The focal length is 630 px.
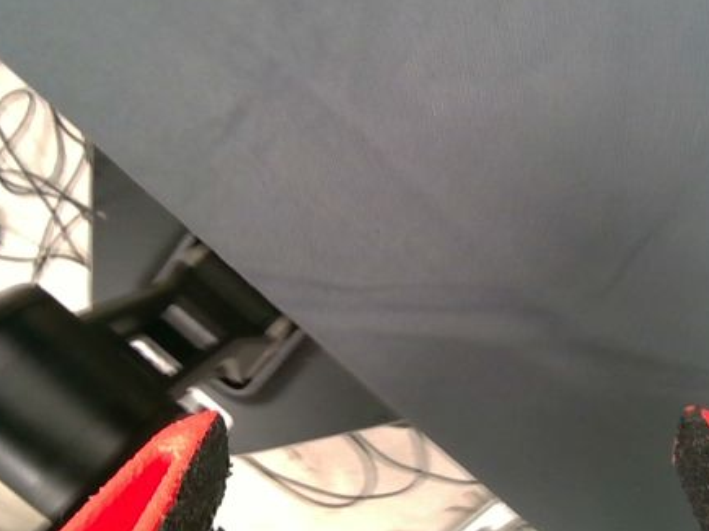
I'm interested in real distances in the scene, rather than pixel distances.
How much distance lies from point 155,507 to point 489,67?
141 mm

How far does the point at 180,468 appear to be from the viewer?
0.08 m

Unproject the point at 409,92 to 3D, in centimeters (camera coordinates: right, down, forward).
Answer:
(1.6, -4.9, 18.0)

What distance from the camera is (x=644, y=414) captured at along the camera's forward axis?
0.625ft

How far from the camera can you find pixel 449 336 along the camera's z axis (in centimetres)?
20.1

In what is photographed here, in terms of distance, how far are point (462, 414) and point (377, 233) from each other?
0.221 ft

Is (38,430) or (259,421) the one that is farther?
(259,421)

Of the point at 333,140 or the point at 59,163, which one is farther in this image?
the point at 59,163

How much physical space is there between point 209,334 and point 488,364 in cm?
61.2

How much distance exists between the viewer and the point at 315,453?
1.35 m

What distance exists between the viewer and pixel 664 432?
0.19 meters

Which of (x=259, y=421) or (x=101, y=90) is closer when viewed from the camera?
(x=101, y=90)

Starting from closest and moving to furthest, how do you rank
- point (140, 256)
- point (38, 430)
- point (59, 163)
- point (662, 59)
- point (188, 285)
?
point (662, 59) → point (38, 430) → point (188, 285) → point (140, 256) → point (59, 163)

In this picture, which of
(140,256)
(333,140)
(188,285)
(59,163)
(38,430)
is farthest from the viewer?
(59,163)

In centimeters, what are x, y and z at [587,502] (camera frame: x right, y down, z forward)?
(7.9, 8.0, 20.5)

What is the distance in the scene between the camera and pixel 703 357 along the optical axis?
0.18m

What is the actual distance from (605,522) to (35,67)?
9.49 inches

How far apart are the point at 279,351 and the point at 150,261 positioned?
221 mm

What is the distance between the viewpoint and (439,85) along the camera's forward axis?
177 millimetres

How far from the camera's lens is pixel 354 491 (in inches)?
53.18

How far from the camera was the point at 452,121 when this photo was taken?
18.0cm

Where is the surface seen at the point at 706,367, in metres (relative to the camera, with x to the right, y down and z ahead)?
(0.106, 0.031, 0.181)

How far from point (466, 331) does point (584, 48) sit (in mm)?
90
